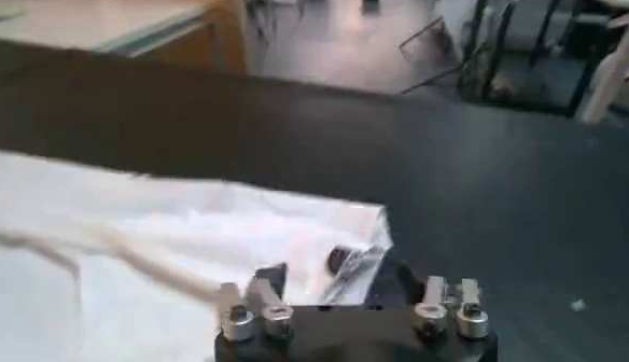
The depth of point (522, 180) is 38 cm.
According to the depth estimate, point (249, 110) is 53 cm from the camera.
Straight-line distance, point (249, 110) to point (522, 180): 37 cm.
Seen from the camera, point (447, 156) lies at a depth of 42 cm.
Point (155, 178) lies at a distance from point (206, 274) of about 16 cm.
